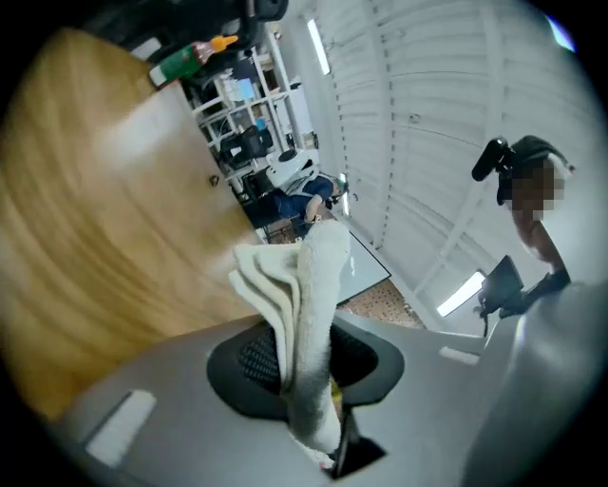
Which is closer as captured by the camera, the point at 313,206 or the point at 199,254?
the point at 199,254

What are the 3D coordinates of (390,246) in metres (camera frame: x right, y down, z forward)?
(2.140, 0.131, 3.228)

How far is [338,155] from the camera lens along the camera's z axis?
3.62 metres

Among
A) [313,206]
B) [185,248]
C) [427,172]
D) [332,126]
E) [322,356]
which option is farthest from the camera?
[332,126]

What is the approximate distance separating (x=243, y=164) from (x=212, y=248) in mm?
2423

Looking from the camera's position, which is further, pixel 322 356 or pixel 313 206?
pixel 313 206

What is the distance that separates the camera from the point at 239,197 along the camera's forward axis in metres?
2.60

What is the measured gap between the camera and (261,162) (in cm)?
294.0

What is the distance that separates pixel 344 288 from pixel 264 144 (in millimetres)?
2332

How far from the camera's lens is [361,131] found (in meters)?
2.44

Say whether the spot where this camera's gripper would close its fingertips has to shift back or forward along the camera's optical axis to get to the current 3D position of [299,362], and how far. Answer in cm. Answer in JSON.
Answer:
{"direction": "back", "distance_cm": 3.5}

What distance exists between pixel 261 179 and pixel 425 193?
9.596 feet

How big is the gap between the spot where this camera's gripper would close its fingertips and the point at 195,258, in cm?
20.4

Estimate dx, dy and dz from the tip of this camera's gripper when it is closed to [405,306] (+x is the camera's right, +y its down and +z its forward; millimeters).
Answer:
(2041, 1272, 2305)

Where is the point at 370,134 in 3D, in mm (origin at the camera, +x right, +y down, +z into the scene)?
(1285, -2091, 2276)

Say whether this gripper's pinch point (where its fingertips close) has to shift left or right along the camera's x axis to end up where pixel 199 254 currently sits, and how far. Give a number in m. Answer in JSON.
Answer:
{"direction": "left", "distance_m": 0.184}

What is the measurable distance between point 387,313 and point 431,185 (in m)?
2.40

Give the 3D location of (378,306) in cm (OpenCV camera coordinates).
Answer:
(151.9, 133.4, 259.4)

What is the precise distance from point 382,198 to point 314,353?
10.336 ft

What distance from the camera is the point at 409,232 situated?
2464 mm

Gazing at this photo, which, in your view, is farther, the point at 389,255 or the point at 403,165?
the point at 389,255

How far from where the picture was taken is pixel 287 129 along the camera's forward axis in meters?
2.91

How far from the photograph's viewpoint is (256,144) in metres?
1.90

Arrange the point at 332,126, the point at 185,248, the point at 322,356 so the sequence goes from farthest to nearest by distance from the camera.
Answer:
1. the point at 332,126
2. the point at 185,248
3. the point at 322,356

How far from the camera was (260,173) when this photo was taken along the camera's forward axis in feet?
8.80

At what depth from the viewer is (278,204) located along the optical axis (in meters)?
1.24

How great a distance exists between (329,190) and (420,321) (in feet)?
9.72
